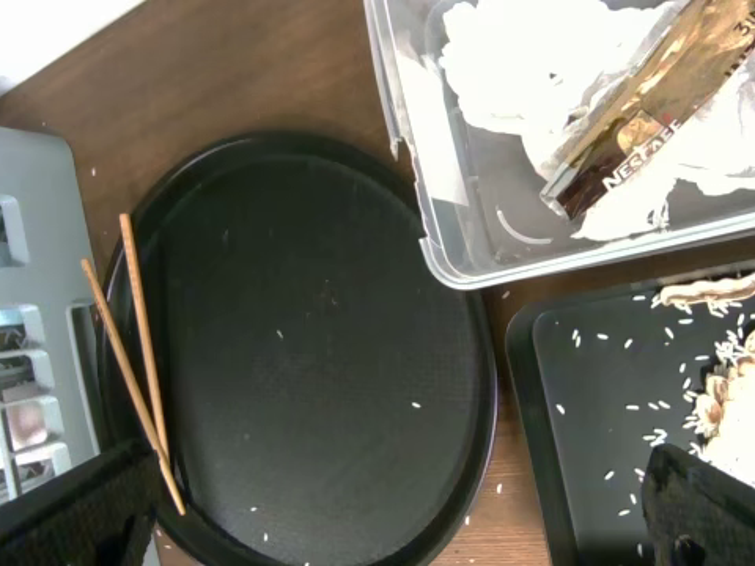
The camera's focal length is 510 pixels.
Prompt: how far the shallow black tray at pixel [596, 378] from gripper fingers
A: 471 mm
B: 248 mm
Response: B

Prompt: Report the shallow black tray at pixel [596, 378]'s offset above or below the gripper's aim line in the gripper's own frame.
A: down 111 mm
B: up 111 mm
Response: A

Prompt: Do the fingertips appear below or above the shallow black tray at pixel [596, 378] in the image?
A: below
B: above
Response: A

